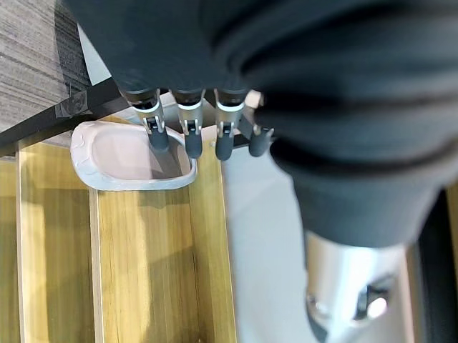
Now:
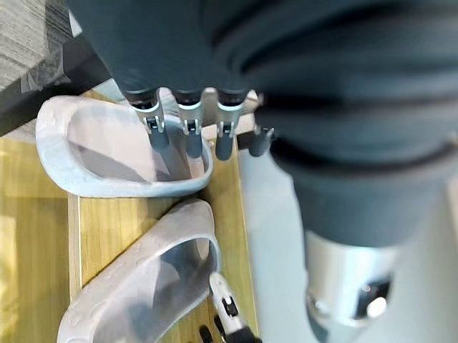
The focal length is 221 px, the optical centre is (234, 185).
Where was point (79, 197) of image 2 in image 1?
[97, 190]
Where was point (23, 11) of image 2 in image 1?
[34, 17]
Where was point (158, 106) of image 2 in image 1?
on the gripper
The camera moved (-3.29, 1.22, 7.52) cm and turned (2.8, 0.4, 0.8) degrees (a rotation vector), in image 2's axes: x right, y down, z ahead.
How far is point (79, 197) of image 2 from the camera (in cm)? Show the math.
Same point in image 1: (97, 190)
Lens distortion: small
With the camera's turn undone = (97, 190) rotated by (-2.8, -0.4, -0.8) degrees = (95, 203)
Disparity in x = 95 - 79 = 16 px
Pixels from centre = 95 - 234 = -139 px
Depth = (focal length * move right - pixels from centre * move ahead) / disparity = (221 * (-3.29) - (-139) * 7.52) / 16 = (-727.09 - (-1045.28)) / 16 = 318.19 / 16 = 19.9 cm
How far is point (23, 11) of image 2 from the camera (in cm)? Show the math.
Same point in image 1: (34, 17)
Lens distortion: too large to triangulate
Depth by eye: about 55.2 cm
